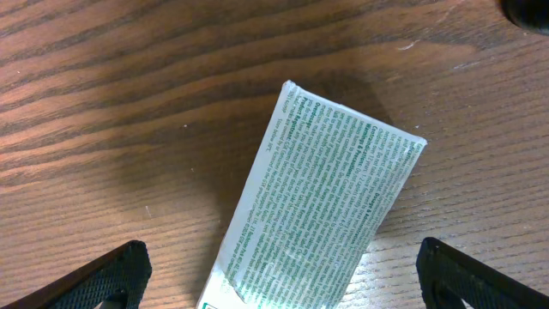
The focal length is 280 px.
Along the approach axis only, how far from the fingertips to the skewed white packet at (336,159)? Still 10 millimeters.
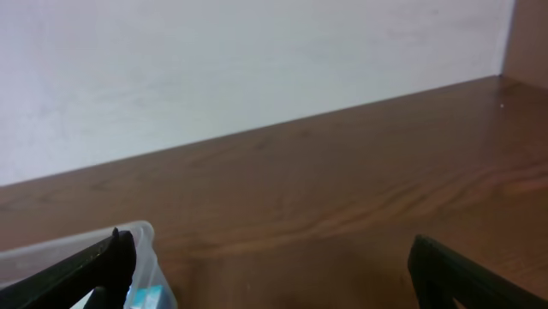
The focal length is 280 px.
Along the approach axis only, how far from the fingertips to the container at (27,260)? Still 130 millimeters.
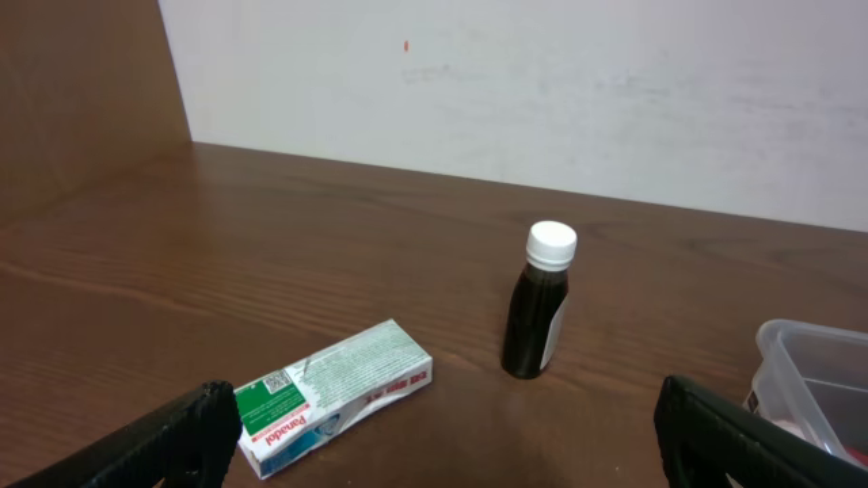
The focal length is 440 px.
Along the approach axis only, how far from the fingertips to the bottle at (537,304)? Still 170 millimeters.
